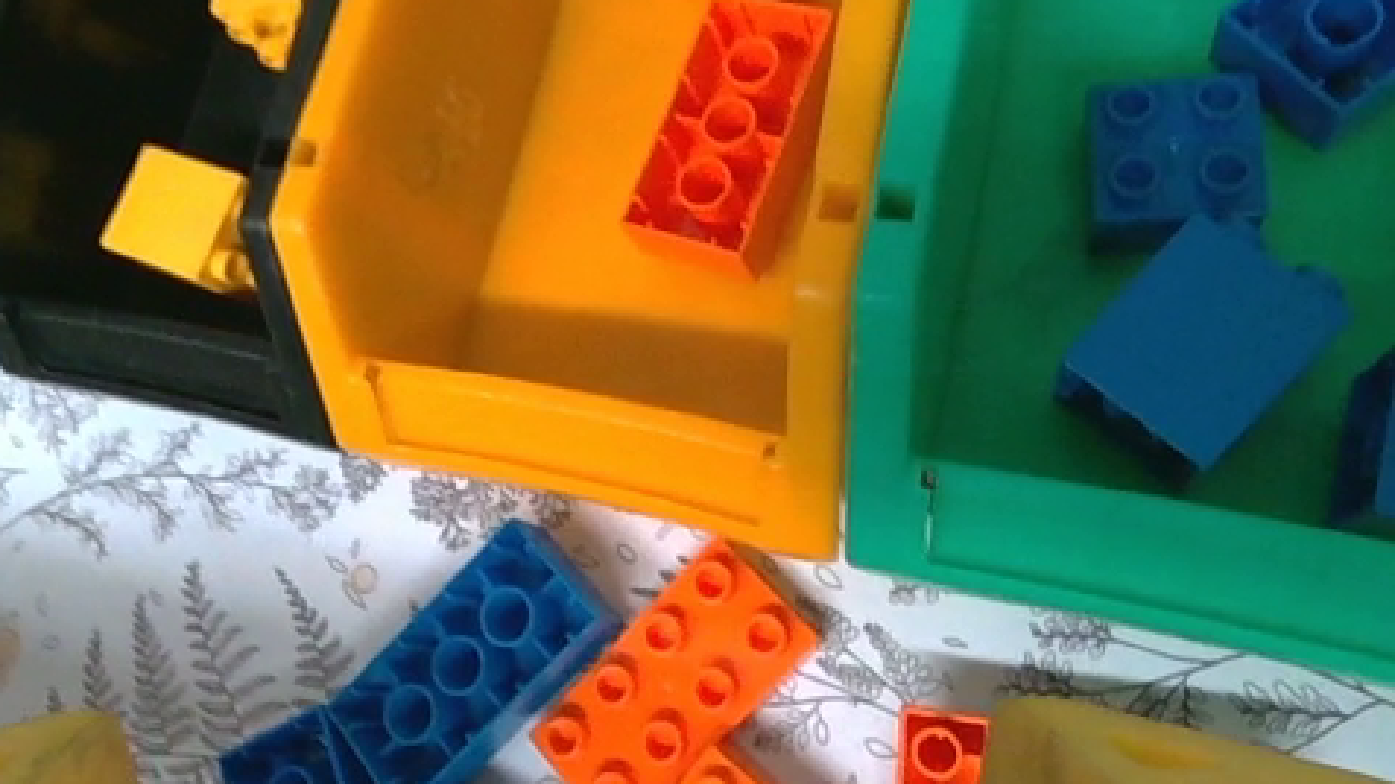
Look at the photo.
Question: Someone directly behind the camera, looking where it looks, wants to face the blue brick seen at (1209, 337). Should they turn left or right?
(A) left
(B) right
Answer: B

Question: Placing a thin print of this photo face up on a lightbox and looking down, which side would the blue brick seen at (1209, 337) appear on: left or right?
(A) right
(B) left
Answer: A

